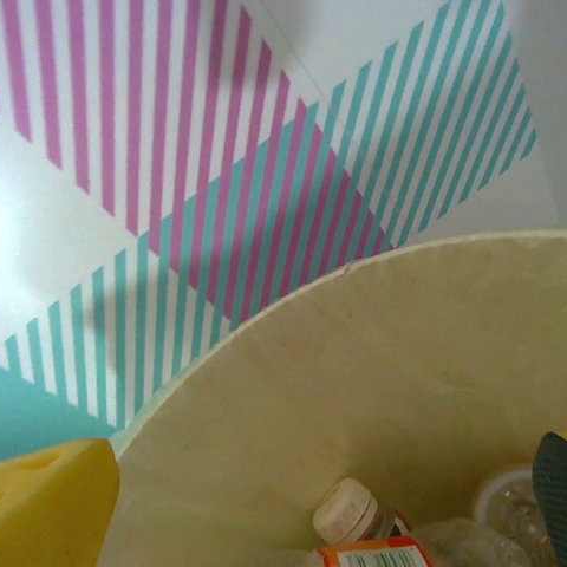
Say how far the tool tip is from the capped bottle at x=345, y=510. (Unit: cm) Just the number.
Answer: 15.2
